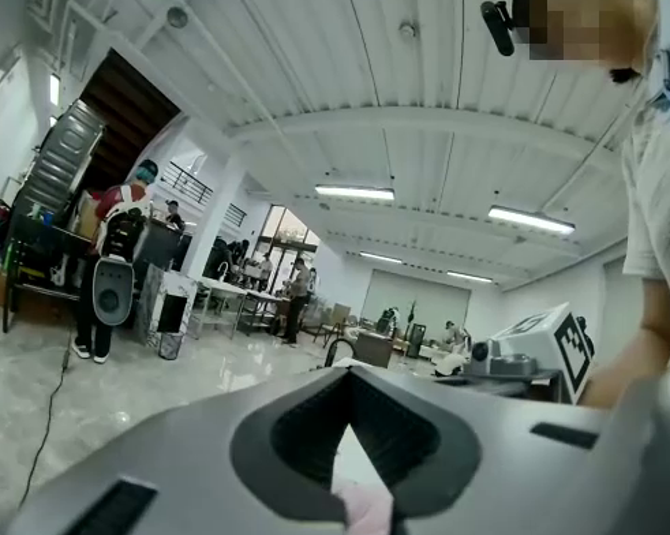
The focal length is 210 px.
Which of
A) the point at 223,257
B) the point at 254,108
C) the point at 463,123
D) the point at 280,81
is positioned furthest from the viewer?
the point at 223,257

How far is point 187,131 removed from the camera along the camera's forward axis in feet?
6.95

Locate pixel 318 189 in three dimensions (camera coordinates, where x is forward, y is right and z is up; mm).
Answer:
(2904, -246, 1148)

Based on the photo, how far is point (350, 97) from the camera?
169.2cm

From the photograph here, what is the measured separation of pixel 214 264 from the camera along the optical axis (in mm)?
3263

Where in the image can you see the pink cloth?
(365,522)

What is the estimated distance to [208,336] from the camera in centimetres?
272.5

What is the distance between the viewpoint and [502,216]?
204.0 centimetres

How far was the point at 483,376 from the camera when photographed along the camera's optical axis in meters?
0.14

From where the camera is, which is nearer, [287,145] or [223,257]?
[287,145]

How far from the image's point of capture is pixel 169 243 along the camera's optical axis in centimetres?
238.1

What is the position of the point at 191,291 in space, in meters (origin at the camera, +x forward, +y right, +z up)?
(2.115, -1.643, -0.273)

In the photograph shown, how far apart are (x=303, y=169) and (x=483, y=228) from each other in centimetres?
304.9

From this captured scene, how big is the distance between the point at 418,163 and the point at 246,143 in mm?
2500

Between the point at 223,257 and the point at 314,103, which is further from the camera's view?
the point at 223,257

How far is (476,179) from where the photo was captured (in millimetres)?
2122

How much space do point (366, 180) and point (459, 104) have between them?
178.9 centimetres

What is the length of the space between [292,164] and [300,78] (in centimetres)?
153.9
